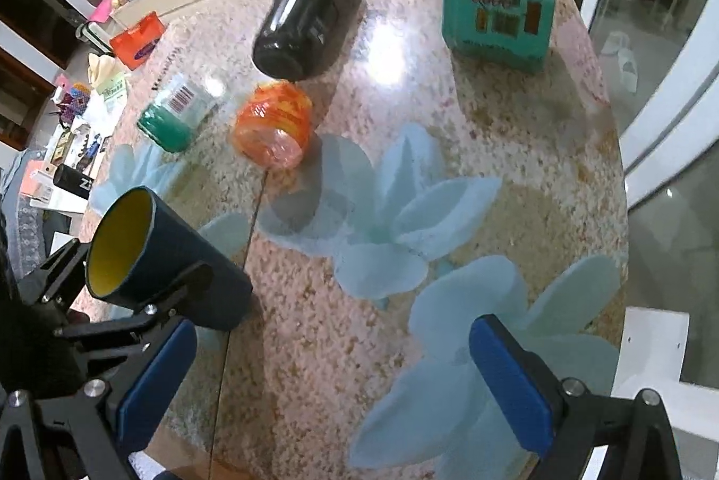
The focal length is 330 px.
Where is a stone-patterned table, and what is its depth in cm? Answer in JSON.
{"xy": [438, 118], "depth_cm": 26.3}
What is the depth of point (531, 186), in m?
0.22
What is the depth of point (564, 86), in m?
0.23
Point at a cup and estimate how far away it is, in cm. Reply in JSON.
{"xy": [173, 256], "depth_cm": 16.7}
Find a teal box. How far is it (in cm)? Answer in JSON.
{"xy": [497, 11], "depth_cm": 18.8}
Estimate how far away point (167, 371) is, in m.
0.09
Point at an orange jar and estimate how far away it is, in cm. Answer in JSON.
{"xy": [274, 123], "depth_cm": 23.6}
